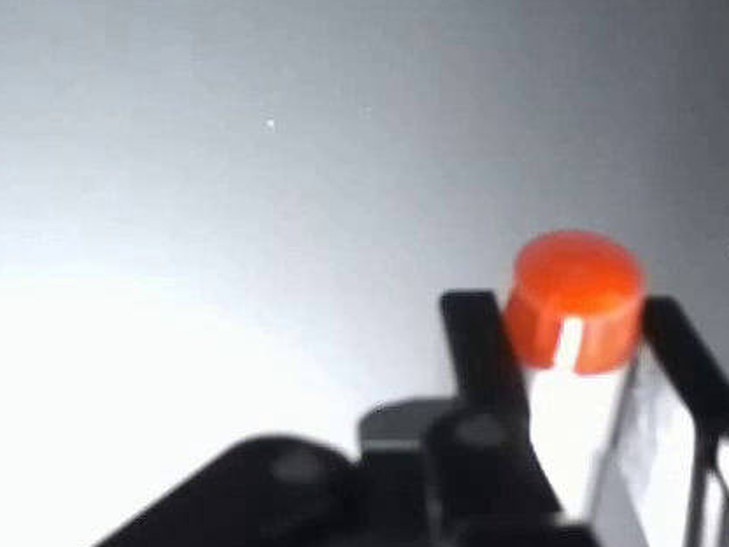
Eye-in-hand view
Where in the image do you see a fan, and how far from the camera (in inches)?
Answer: fan not found
